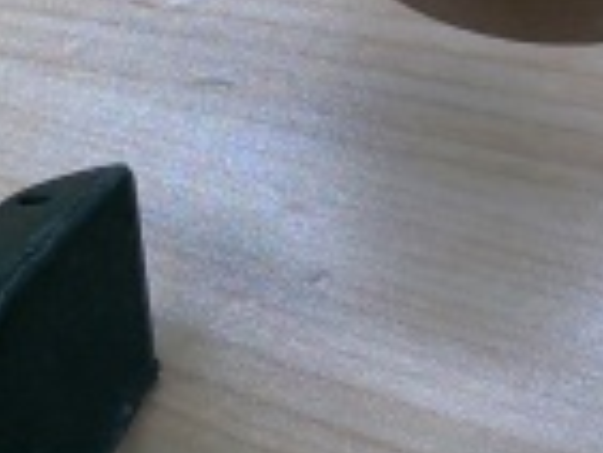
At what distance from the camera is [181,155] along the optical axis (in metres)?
0.115

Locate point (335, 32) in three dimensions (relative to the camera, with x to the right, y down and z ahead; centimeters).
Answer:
(0.5, -2.5, 12.0)

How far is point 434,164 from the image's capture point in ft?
0.361

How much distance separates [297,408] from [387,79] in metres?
0.042

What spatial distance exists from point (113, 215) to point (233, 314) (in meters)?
0.023

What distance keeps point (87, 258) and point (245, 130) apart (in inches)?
1.45

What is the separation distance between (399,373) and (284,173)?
28 mm

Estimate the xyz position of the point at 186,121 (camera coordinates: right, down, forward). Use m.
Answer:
(-0.014, -0.013, 0.117)

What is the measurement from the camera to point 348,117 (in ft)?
0.374

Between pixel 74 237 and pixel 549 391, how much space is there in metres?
0.050

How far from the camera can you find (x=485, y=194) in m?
0.107

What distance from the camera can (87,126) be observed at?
4.66 inches

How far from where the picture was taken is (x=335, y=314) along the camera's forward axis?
0.341ft

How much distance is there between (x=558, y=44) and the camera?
0.114 metres

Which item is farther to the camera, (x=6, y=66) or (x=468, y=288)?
(x=6, y=66)

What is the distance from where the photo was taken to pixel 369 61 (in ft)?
0.384

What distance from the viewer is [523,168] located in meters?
0.108

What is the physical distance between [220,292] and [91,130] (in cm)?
2.8

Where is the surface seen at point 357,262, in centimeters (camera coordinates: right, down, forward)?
(0.7, 0.4, 10.6)
